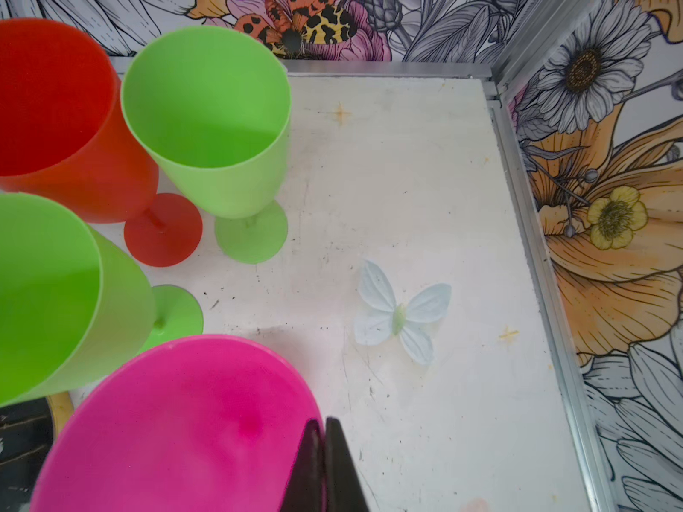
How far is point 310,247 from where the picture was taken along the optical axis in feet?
1.01

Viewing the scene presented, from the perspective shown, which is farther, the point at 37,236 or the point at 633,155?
the point at 633,155

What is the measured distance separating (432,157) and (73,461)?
0.39m

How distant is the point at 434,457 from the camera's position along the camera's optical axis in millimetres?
273

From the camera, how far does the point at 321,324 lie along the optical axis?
0.29 metres

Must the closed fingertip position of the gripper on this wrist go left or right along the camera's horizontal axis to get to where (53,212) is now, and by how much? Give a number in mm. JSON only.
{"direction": "left", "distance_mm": 125}

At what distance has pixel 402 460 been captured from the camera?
10.51 inches

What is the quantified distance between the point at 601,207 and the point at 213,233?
43.6 centimetres

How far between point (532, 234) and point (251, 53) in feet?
1.23

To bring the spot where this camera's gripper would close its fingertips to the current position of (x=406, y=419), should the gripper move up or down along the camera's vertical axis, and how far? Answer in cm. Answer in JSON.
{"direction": "down", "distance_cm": 9.5}

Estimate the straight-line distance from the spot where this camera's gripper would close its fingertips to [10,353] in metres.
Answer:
0.17

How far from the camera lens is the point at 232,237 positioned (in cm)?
29.4

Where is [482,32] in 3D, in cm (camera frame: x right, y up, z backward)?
(18.3, 27.4, -40.6)

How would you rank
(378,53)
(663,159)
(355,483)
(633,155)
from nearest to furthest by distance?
(355,483)
(663,159)
(633,155)
(378,53)

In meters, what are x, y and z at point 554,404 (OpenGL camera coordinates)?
(0.222, -0.147, -0.310)

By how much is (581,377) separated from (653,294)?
127 millimetres

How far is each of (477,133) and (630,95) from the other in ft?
0.45

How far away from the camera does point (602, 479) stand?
33.9 centimetres

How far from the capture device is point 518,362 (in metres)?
0.32

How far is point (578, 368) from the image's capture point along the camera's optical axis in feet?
1.24

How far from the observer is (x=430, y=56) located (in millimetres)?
429

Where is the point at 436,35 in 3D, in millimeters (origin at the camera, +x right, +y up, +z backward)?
(122, 269, -400)

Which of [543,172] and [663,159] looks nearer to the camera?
[663,159]

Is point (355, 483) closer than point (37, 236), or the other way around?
point (355, 483)

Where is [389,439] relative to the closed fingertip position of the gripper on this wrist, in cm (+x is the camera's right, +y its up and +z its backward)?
(5.2, -10.9, -17.9)

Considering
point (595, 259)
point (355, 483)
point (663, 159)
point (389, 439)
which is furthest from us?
point (595, 259)

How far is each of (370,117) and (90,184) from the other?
306 millimetres
